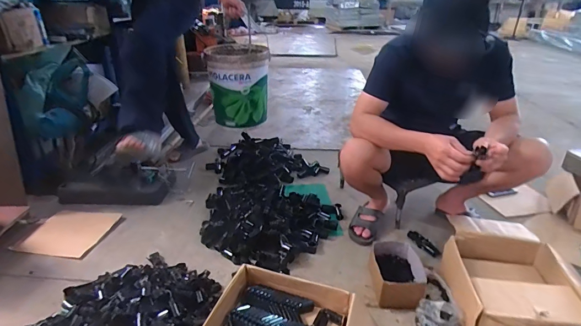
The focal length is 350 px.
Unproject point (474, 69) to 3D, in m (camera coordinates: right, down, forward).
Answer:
(0.599, -0.304, 1.132)

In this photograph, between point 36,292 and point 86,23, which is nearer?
point 36,292

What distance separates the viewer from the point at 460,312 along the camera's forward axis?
3.261 ft

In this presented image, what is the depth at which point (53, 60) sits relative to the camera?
1565 mm

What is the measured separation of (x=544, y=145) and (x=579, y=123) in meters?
1.35

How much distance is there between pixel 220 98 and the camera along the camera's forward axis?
155.0cm

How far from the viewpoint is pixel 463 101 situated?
1.24m

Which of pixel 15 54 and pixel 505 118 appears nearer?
pixel 505 118

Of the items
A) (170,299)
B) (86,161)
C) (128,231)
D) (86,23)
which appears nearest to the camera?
(170,299)

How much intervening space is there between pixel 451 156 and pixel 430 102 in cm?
37.9

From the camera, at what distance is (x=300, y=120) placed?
8.220 feet

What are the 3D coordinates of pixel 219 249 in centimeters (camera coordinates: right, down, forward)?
(-25.1, 30.3, 122.6)

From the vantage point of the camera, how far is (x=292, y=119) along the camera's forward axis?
257.0cm

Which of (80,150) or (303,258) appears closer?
(303,258)

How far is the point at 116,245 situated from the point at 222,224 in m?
0.38

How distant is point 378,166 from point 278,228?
0.42 metres

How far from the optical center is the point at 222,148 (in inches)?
80.86

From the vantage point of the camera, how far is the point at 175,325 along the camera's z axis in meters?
0.92

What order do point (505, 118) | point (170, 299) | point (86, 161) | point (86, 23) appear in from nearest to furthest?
1. point (170, 299)
2. point (505, 118)
3. point (86, 161)
4. point (86, 23)

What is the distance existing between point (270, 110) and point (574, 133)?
200.7cm

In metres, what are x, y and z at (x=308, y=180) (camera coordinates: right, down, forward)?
(0.092, 0.087, 1.745)

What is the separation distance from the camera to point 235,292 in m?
0.95

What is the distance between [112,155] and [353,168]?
134.5cm
